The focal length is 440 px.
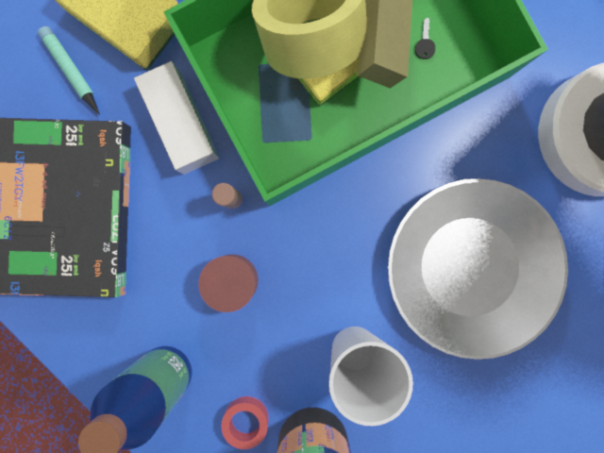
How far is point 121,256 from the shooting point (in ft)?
1.518

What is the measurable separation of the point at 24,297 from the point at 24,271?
4.3 cm

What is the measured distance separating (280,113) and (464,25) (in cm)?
22.5

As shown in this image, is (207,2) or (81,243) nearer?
(207,2)

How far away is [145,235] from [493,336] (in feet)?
1.275

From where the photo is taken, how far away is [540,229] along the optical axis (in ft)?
1.521

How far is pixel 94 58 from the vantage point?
0.481m

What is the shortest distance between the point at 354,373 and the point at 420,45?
360mm

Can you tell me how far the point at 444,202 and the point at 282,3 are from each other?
261mm

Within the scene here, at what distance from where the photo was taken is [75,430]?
1103mm

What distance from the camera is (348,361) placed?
474mm

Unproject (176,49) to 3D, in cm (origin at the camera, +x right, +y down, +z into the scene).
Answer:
(-13.7, -19.4, 48.2)

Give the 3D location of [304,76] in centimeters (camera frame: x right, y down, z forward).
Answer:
(0.2, -14.2, 41.5)

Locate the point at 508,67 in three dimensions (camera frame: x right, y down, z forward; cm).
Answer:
(19.2, -14.8, 40.8)

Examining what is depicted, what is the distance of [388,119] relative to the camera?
1.572 feet

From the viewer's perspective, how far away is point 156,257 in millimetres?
478

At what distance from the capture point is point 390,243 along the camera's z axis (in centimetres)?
48.0

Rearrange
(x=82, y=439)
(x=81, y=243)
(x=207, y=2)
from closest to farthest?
(x=82, y=439), (x=207, y=2), (x=81, y=243)

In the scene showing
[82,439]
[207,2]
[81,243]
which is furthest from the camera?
[81,243]

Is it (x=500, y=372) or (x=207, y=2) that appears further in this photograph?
(x=500, y=372)

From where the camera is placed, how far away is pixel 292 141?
0.477 m

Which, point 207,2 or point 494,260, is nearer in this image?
point 207,2

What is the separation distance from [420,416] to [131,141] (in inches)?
17.17
